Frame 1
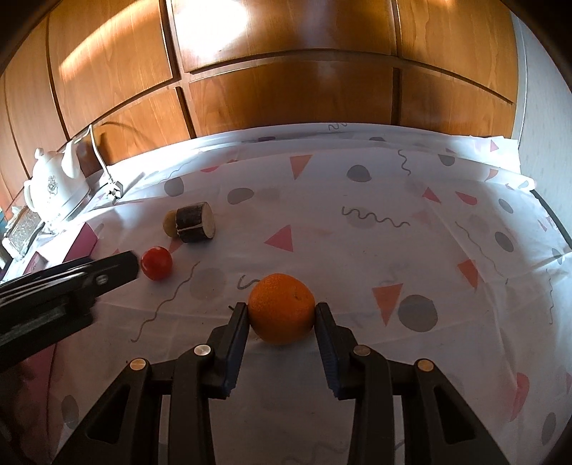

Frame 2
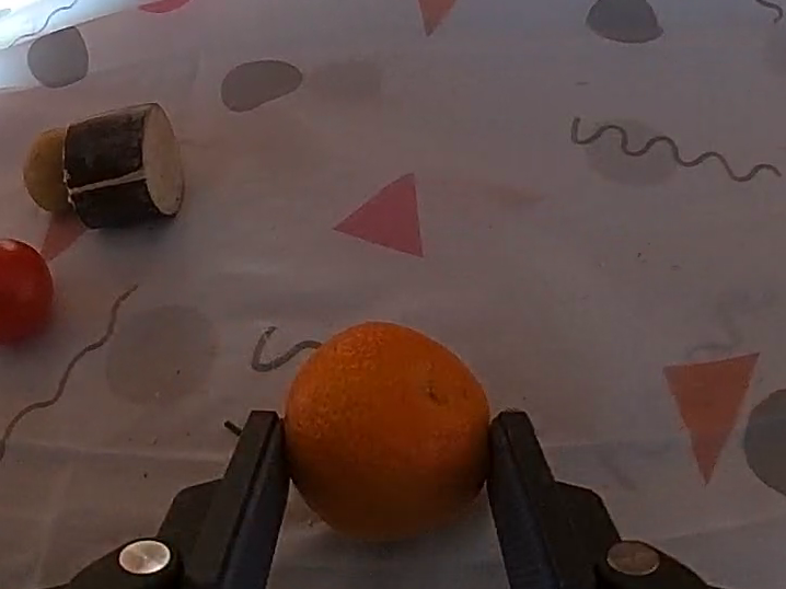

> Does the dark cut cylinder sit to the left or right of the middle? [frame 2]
left
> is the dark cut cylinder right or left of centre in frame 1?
left
